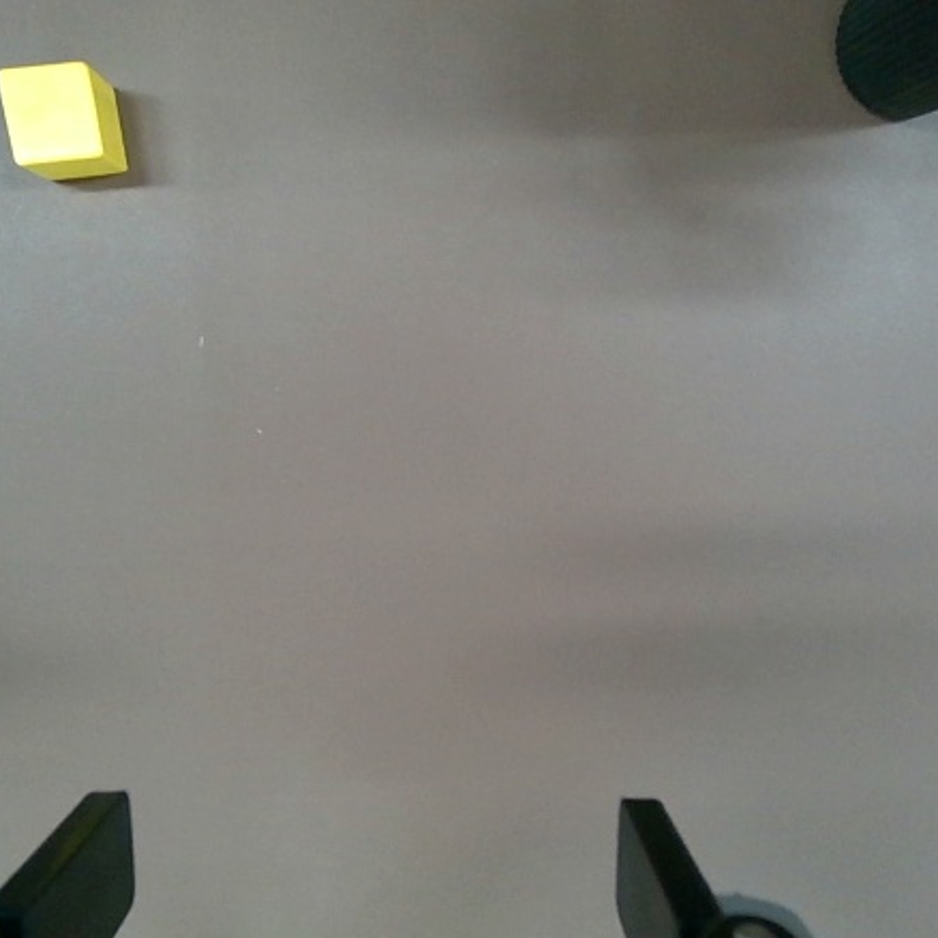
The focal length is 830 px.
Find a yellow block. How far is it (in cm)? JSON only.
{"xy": [58, 106], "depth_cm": 44.7}
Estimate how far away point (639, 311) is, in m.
0.547
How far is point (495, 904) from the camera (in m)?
0.637
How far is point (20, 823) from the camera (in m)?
0.595
